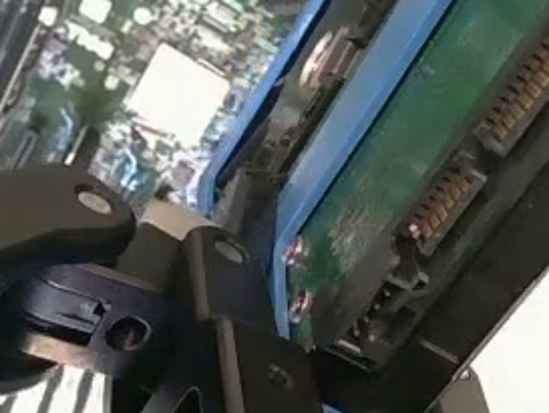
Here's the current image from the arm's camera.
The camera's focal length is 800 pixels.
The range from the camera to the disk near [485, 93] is 10.2 cm.
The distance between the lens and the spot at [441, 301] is 10.5 cm.
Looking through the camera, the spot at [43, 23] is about 45.7 cm away.
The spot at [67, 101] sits 47.6 cm from the camera.
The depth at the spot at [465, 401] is 11.7 cm.
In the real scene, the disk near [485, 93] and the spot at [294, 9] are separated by 37.1 cm, point to point.
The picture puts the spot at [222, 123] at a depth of 48.3 cm.
